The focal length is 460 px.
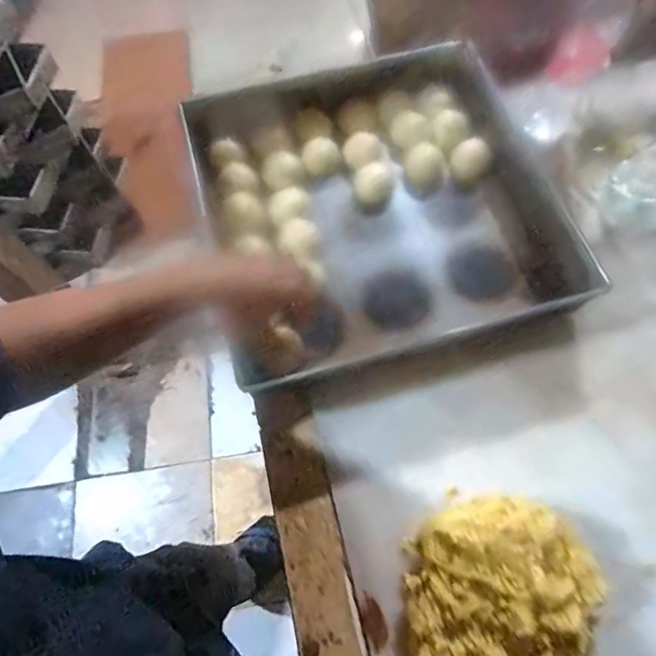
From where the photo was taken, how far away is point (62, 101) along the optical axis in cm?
138.4

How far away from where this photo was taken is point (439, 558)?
1.377 ft

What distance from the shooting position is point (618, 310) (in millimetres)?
575

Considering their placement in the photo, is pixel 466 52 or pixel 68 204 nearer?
pixel 466 52

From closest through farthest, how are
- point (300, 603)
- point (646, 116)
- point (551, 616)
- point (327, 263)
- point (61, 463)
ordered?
point (551, 616) < point (300, 603) < point (327, 263) < point (646, 116) < point (61, 463)

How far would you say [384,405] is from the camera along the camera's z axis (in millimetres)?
540

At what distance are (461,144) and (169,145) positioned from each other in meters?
1.640

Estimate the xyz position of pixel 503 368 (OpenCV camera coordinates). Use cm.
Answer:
(20.2, 4.6, 53.5)

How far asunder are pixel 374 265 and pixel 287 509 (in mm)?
310

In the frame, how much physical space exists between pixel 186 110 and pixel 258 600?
1132 millimetres

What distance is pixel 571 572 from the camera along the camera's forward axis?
0.418m

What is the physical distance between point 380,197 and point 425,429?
308 mm

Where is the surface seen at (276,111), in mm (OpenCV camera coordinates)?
(-73, -308, 662)

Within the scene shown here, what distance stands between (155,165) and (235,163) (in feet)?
5.043

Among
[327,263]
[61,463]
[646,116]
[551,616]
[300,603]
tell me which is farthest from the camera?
[61,463]

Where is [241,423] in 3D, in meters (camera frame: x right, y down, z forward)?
(-0.266, 0.296, 1.435)

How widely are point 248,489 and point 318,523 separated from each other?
0.936 metres

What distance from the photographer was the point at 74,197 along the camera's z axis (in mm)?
1483

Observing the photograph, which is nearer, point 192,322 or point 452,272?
point 452,272

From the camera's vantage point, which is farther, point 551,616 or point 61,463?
point 61,463

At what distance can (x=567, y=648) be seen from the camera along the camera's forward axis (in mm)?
395

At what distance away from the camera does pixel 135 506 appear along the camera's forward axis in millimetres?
1373

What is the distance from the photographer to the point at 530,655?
0.393 metres
